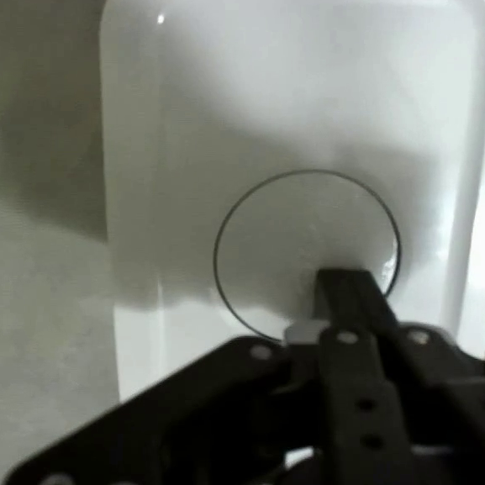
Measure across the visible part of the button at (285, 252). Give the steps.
Physical span: about 5.4 cm
Edge pixels: (215, 284), (386, 206)
Span in the image = sqrt((386 - 215)^2 + (284 - 206)^2) = 188 px
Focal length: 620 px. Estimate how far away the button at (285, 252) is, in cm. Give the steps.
Depth = focal length * physical span / span in the image = 620 * 5.4 / 188 = 17.8 cm
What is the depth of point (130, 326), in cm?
18.2
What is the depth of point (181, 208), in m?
0.175
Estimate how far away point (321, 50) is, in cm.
16.0
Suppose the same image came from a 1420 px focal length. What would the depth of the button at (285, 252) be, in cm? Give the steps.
Depth = focal length * physical span / span in the image = 1420 * 5.4 / 188 = 40.8 cm
